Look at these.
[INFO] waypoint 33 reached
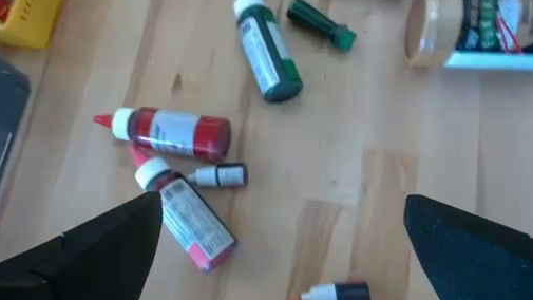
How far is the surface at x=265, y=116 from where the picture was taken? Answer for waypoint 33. about 29.5 centimetres
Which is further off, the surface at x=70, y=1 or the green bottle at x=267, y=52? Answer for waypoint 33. the surface at x=70, y=1
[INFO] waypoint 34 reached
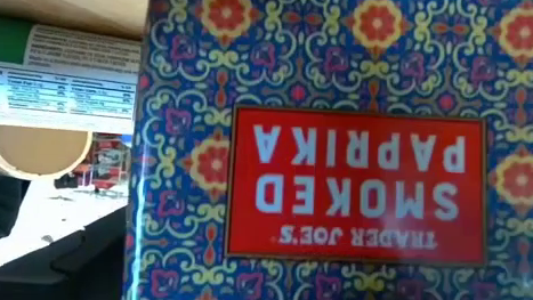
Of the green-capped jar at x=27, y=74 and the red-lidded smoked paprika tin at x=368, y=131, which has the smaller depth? the red-lidded smoked paprika tin
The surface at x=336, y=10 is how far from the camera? about 5.6 centimetres
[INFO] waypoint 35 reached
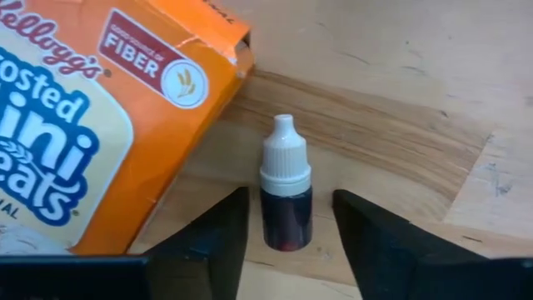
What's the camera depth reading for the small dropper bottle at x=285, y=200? about 8.7 centimetres
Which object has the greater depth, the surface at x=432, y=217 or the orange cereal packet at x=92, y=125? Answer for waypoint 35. the surface at x=432, y=217
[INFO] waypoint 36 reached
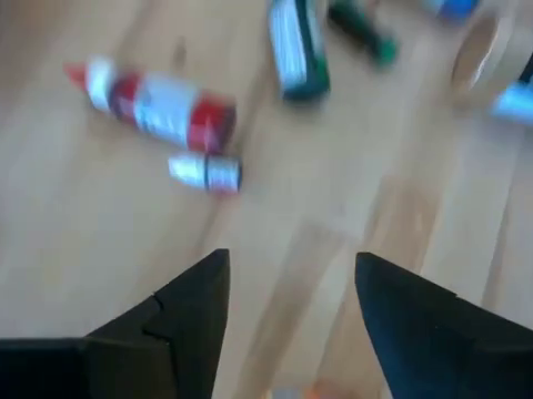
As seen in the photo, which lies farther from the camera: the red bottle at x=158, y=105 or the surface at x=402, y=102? the surface at x=402, y=102
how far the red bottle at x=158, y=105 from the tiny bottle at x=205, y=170 about 5.0 centimetres
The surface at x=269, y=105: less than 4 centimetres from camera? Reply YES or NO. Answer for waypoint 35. NO
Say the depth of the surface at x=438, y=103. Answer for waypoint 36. about 26.6 centimetres
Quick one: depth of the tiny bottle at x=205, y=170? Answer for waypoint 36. about 23.2 centimetres
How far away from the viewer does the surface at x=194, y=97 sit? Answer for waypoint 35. about 5.4 centimetres
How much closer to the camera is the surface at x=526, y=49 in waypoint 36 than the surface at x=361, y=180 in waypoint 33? 5.9 centimetres
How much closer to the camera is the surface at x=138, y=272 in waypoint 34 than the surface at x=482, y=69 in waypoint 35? 2.9 centimetres
